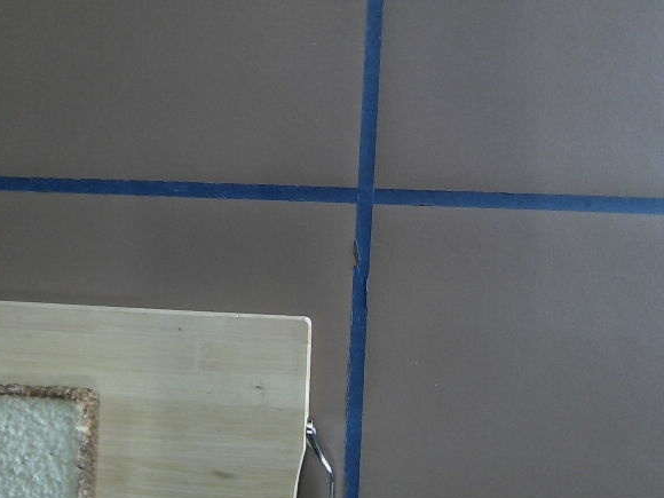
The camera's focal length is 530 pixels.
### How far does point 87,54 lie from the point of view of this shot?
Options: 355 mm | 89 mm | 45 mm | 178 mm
355 mm

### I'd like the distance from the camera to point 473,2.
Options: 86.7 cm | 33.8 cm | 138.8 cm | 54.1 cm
33.8 cm

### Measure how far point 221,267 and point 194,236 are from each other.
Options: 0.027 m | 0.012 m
0.027 m

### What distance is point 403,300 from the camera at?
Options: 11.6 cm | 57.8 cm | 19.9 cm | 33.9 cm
33.9 cm

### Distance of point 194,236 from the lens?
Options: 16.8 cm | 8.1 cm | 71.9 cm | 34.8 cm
34.8 cm

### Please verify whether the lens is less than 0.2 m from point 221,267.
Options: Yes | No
No

